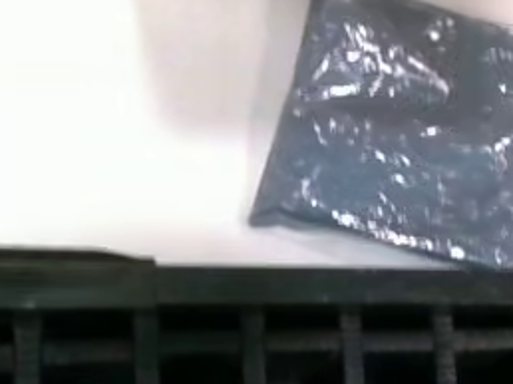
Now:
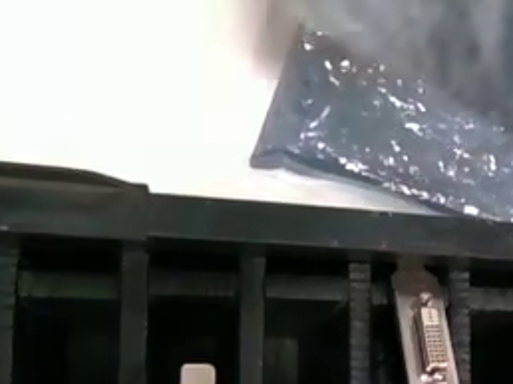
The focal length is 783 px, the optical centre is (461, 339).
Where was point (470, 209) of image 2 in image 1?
[456, 252]
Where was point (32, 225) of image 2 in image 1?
[54, 301]
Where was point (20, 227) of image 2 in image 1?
[43, 304]
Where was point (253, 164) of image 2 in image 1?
[252, 223]
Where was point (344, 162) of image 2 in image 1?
[337, 216]
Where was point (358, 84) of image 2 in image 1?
[346, 143]
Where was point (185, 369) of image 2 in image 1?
out of view
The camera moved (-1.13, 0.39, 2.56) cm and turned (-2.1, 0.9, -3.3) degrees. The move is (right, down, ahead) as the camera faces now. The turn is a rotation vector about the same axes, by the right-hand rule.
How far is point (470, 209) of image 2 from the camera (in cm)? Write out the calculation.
Match in image 1: (456, 252)
Lens distortion: small
Corrected for the turn = (456, 252) rotated by (2.1, -0.9, 3.3) degrees = (450, 222)
Parallax in x = 450 − 470 = -20 px
Pixels from centre = 450 − 461 = -11 px
Depth = (focal length × move right − pixels from centre × move ahead) / parallax = (783 × (-1.13) − (-11) × 2.56) / (-20) = (-884.79 − (-28.16)) / (-20) = -856.63 / (-20) = 42.8 cm
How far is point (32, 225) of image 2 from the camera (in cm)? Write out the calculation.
Match in image 1: (54, 301)
Lens distortion: small
Corrected for the turn = (54, 301) rotated by (2.1, -0.9, 3.3) degrees = (41, 248)
Parallax in y = 248 − 225 = 23 px
Pixels from centre = 248 − 339 = -91 px
Depth = (focal length × move down − pixels from centre × move ahead) / parallax = (783 × 0.39 − (-91) × 2.56) / 23 = (305.37 − (-232.96)) / 23 = 538.33 / 23 = 23.4 cm
